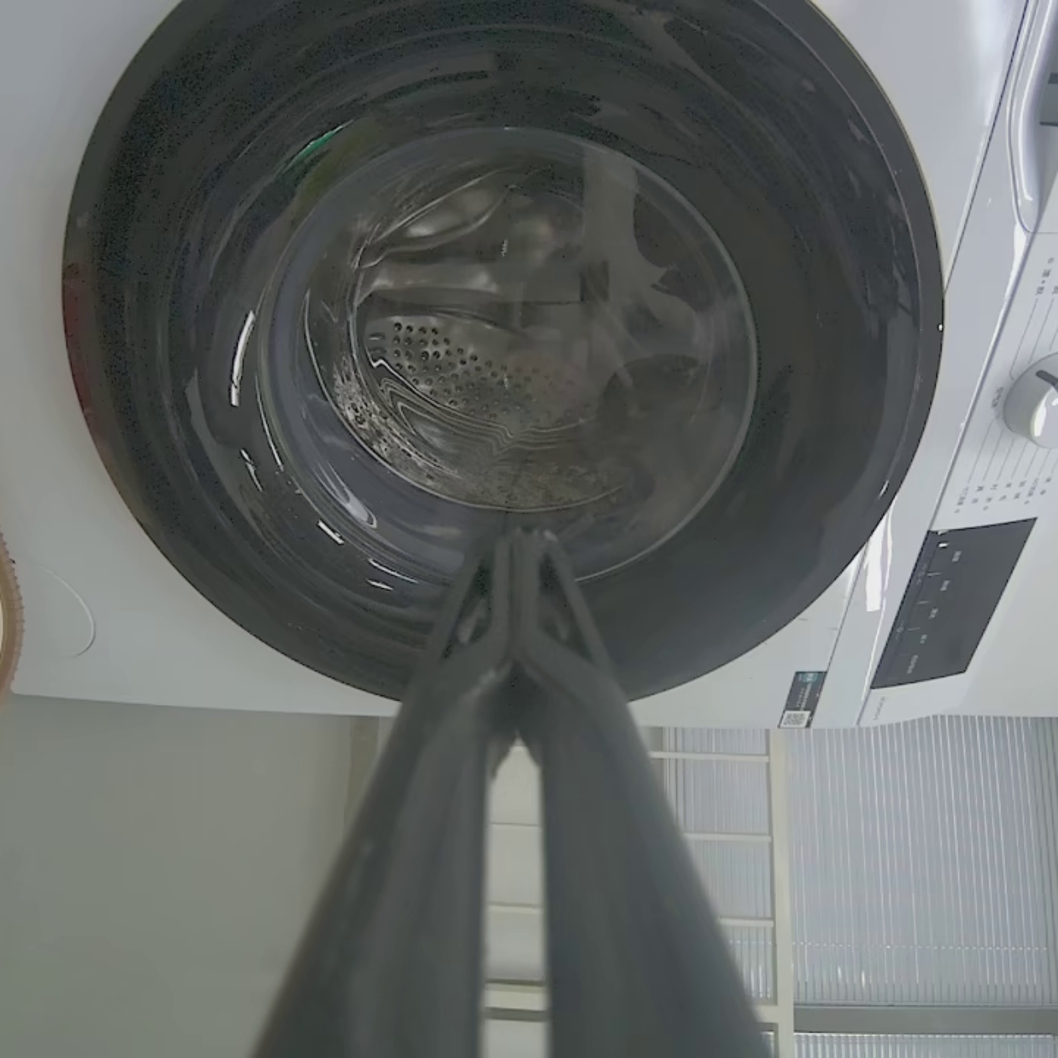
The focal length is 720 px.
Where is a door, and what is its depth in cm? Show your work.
Location: (180, 366)
Edges: (69, 349), (939, 349)
Apparent size = 939 − 69 = 870 px
Real size ≈ 49.4 cm
Distance = focal length × real size ÷ apparent size = 720 × 49.4 ÷ 870 = 40.9 cm
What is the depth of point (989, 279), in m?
0.41
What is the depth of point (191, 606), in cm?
56.5
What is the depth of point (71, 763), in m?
0.77
